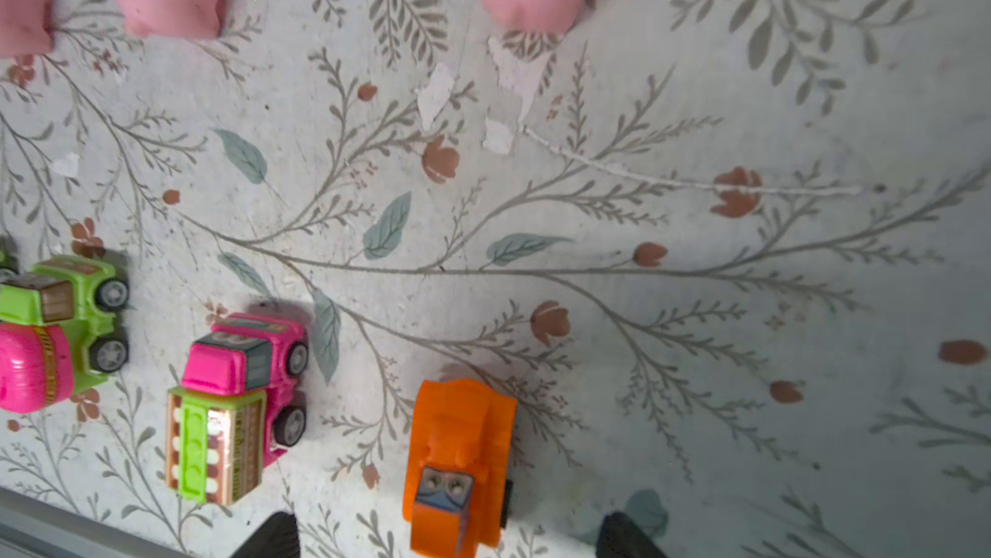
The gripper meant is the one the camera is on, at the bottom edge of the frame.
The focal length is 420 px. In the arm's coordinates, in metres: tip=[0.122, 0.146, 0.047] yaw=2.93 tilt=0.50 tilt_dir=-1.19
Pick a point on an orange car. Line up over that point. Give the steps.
Orange car: at (459, 469)
Going straight down, the gripper lands at: (453, 518)
Gap right in the image ≈ -0.001 m
Gap up in the image ≈ 0.008 m
Image right, in the arm's axes = (cos(yaw), sin(yaw)) = (cos(2.93), sin(2.93)) = (-0.978, 0.210)
Image up, in the arm's axes = (-sin(yaw), cos(yaw)) = (-0.210, -0.978)
Move = gap right × image right + gap up × image up = -0.001 × (-0.978, 0.210) + 0.008 × (-0.210, -0.978) = (-0.001, -0.008) m
Goal = tip + move = (0.122, 0.146) + (-0.001, -0.008) = (0.121, 0.138) m
Length of the move = √((-0.001)² + (-0.008)²) = 0.008 m
Already lined up (within 0.02 m)? 0.008 < 0.02, so yes
